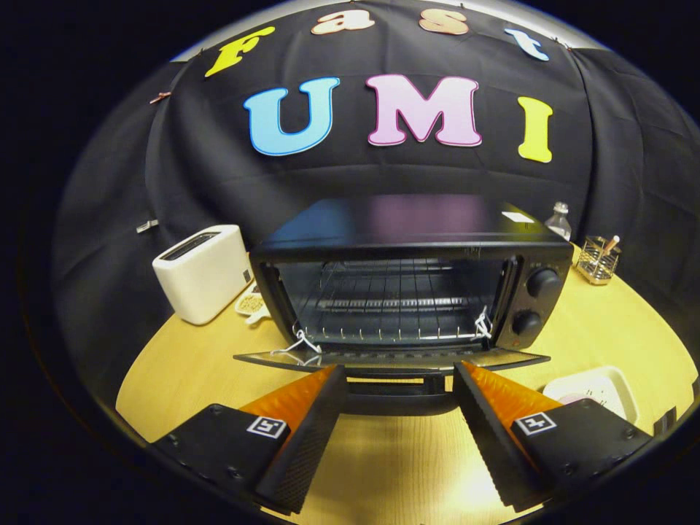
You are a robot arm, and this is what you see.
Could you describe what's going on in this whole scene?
A gripper with two orange-and-black fingers reaches toward a black toaster oven whose door is open, on a light wooden table. A white toaster and a few small items sit around it. Behind the table hangs black fabric decorated with big colourful letters.
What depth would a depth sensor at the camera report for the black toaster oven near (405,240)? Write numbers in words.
twenty centimetres
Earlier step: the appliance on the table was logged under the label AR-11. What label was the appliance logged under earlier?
The appliance was logged under the label AR-11.
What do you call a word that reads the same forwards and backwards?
It is called a palindrome.
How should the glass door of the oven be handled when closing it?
Gently, by its handle.
